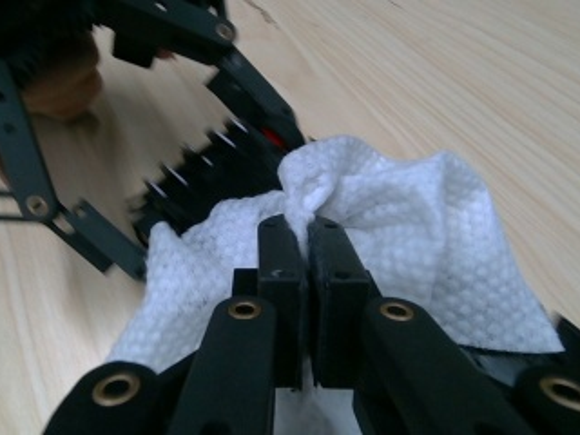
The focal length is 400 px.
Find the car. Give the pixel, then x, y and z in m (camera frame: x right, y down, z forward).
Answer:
(209, 178), at (-0.028, -0.013, 0.133)

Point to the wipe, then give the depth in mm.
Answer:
(381, 225), 104 mm

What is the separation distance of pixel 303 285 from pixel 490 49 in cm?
22.7

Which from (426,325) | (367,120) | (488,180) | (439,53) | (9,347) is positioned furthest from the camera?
(439,53)

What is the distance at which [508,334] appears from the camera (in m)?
0.098

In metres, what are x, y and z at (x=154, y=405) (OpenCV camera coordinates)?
(-0.018, 0.025, 0.051)

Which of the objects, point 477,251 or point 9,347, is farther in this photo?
point 9,347

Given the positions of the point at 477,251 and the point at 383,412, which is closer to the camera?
the point at 383,412

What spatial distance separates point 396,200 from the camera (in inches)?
3.94

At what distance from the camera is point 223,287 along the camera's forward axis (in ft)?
0.300

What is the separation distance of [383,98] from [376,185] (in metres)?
0.129

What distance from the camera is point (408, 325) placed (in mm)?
65

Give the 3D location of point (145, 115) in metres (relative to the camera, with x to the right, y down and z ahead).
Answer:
(-0.078, -0.055, 0.205)

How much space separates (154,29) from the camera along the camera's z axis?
0.132 m

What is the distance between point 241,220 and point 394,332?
5.0cm

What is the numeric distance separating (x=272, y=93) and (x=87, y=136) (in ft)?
0.356

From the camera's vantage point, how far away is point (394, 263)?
0.098 meters

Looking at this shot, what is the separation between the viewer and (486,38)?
24.5 cm

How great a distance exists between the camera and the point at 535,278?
6.07 inches
